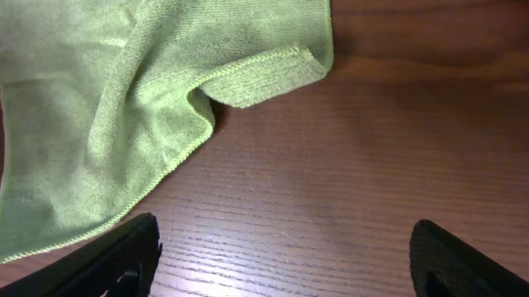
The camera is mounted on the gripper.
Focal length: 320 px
How far ahead along the tool axis is the yellow-green terry cloth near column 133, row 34 from the TCP? 13.4 cm forward.
How far should the fingers shift up or down, in the wrist frame, to be in line with the yellow-green terry cloth? 4.2 cm up in the tool frame.
How far is the yellow-green terry cloth displaced sideways from the gripper fingers? 9.6 cm left, more or less.
